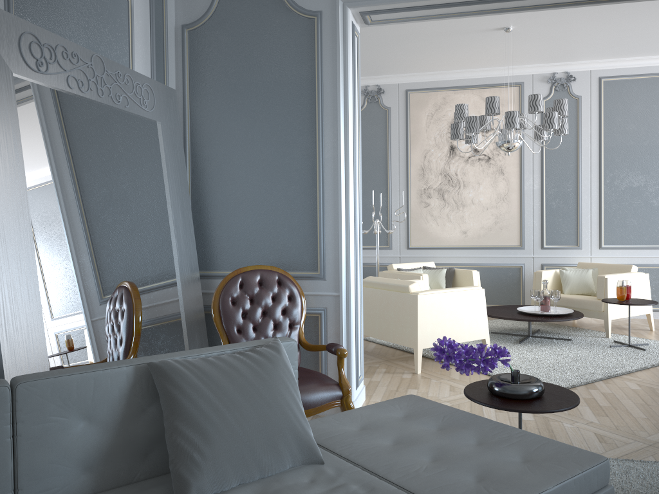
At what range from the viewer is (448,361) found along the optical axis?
6.81 feet

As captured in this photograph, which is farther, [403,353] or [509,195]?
[509,195]

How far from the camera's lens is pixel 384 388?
3.59 m

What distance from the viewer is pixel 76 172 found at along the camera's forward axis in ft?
7.43

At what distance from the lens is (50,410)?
138 cm

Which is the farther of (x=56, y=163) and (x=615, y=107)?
(x=615, y=107)

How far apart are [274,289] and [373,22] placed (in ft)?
5.28

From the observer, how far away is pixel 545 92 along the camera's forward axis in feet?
20.4

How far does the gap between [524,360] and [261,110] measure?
8.73 ft

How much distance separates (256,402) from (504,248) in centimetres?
530

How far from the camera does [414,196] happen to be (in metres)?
6.57

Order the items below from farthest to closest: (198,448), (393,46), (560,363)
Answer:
(393,46) > (560,363) > (198,448)

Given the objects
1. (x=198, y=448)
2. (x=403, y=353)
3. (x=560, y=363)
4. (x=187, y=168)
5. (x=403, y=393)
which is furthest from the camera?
(x=403, y=353)

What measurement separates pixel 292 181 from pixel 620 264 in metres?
3.92

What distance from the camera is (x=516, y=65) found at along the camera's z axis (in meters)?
6.21

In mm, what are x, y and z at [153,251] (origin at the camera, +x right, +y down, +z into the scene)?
(-848, 71, 2748)

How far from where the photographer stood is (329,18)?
3049mm

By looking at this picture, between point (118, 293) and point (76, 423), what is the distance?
107 cm

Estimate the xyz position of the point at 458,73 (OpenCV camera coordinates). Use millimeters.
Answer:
(1447, -1840, 6397)

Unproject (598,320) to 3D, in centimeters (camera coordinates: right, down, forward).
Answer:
(284, 88, 602)

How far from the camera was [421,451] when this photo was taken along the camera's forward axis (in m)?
1.68

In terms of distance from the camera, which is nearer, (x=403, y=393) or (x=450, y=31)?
(x=403, y=393)

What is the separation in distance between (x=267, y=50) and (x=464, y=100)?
3815 millimetres
